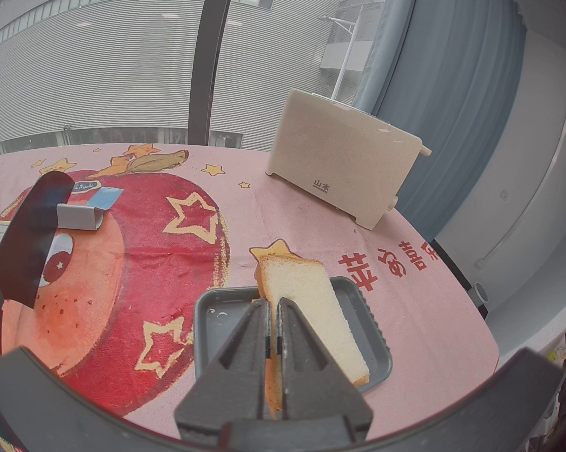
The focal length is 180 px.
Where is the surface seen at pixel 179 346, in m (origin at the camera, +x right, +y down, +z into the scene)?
(-0.074, 0.091, 0.112)

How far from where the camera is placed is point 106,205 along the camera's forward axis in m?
0.173

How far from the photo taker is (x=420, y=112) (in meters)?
0.522

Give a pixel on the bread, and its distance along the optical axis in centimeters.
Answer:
(313, 301), 9.6 centimeters

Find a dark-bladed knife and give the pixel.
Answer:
[29, 242]

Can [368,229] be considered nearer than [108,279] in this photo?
No

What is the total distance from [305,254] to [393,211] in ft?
0.921

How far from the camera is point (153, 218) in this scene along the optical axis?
0.187 m

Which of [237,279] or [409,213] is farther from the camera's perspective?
[409,213]

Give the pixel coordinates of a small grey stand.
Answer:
[78, 215]

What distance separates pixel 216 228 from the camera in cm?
20.9

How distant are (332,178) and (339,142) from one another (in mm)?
56

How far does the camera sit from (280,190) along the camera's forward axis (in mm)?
312

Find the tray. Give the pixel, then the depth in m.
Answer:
(369, 343), 0.151 m

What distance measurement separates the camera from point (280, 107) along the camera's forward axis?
64.1cm

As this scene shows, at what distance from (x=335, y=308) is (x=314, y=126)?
252 millimetres

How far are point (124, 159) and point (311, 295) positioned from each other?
1.239ft

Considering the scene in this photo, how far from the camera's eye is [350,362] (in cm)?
8.1

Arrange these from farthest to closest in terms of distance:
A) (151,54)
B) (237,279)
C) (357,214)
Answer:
(151,54)
(357,214)
(237,279)

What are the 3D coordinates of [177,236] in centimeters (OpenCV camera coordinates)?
(-11.4, 1.3, 18.3)

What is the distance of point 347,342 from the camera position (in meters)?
0.087
